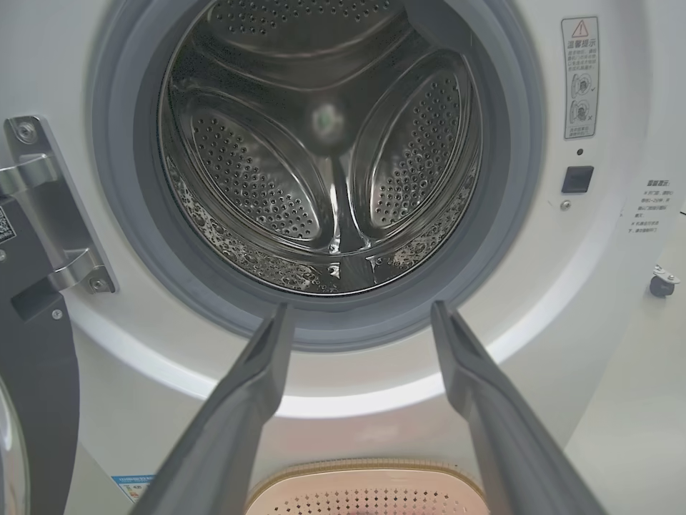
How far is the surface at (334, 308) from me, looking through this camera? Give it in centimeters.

Maybe 34.1 cm.

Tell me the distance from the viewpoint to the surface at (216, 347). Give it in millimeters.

The camera is 345 mm from the surface at (216, 347).

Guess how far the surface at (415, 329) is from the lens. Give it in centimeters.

About 34.2 cm.

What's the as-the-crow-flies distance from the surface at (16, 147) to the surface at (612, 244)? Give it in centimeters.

It comes to 47.0 cm.

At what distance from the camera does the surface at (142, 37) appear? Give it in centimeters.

Roughly 22.0 cm.

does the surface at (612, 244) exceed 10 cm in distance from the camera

yes

